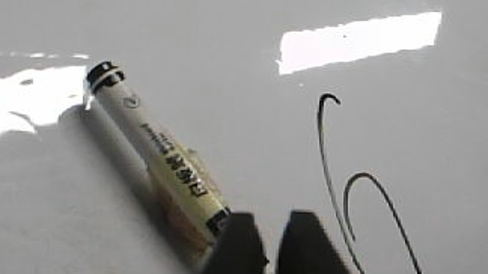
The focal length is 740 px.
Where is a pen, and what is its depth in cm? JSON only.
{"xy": [178, 175], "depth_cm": 30.3}
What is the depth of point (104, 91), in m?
0.312
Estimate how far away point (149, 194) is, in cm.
32.3
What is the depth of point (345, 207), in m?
0.378
